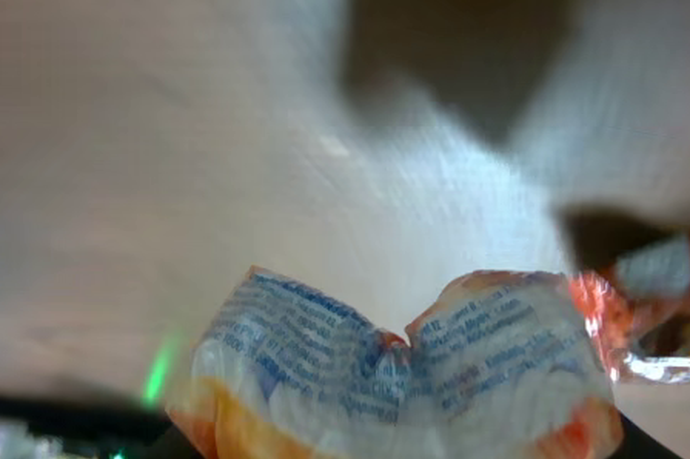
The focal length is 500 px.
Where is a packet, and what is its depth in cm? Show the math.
Pixel: (319, 401)
Edges: (191, 376), (604, 374)
Span in the image = sqrt((604 - 191)^2 + (376 - 374)^2) = 413 px
Real span: about 5.4 cm
Distance from the camera = focal length * real span / span in the image = 500 * 5.4 / 413 = 6.5 cm
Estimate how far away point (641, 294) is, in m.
0.118
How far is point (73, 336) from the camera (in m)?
0.273
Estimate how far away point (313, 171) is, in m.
0.123
